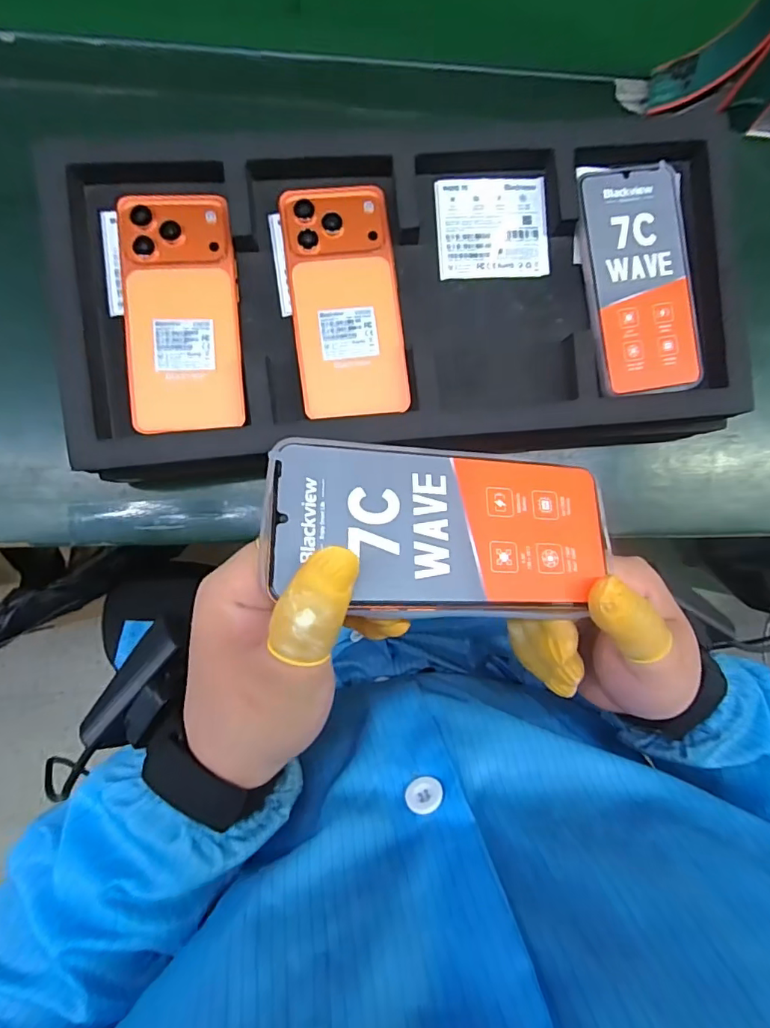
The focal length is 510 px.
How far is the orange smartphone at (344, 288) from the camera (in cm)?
36.1
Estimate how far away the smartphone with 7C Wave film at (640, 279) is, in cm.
37.7
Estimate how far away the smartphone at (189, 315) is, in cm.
34.9
